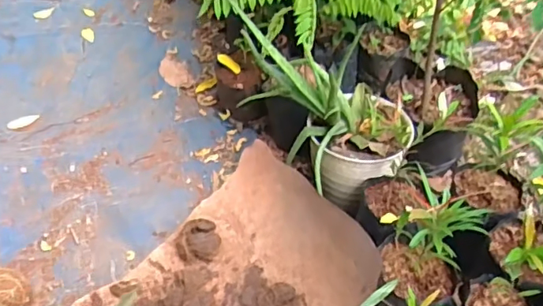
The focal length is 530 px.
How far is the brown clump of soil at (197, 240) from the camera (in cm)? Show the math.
Opposite edges: (173, 240), (221, 240)
Actual span ≈ 8.4 cm
Span in pixels = 221 - 173 = 48 px
Distance from the camera = focal length * actual span / span in pixels = 530 * 8.4 / 48 = 92.8 cm
